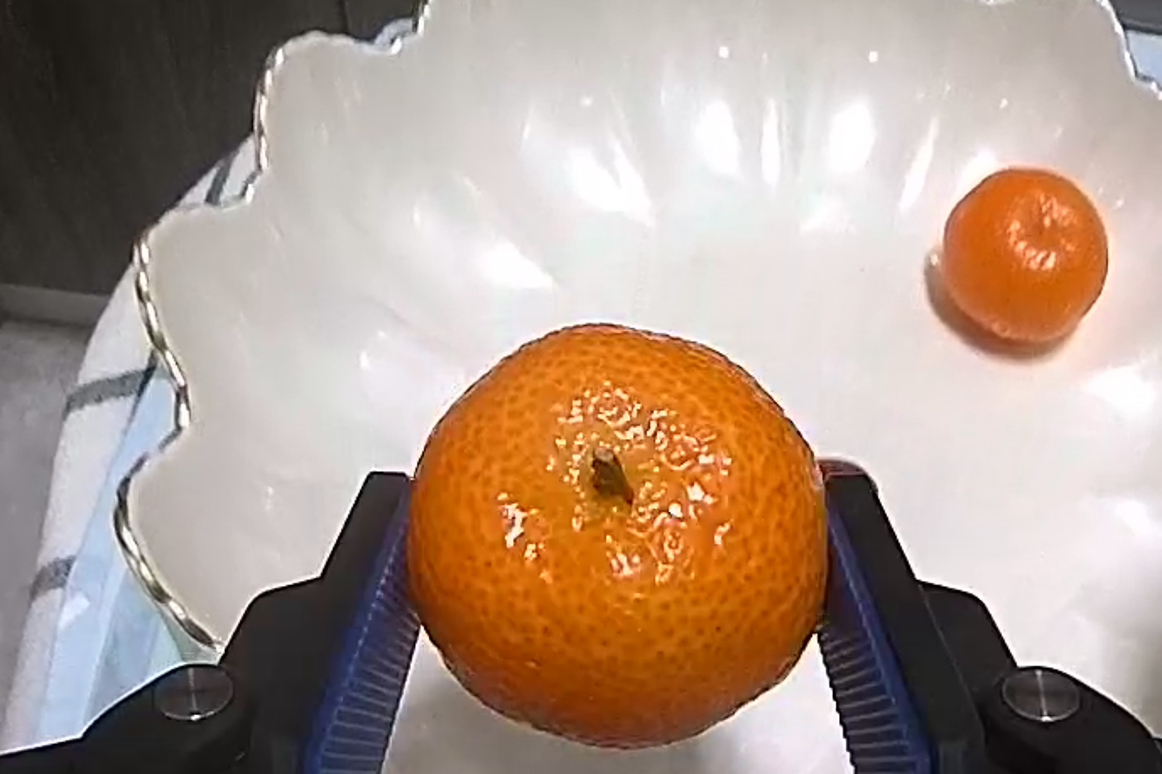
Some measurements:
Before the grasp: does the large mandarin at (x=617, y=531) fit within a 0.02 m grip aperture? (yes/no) no
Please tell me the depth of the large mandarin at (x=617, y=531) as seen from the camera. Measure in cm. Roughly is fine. 9 cm
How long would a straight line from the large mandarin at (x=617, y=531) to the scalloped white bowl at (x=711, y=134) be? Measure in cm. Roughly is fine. 21 cm
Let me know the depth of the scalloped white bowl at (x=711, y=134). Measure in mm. 292 mm
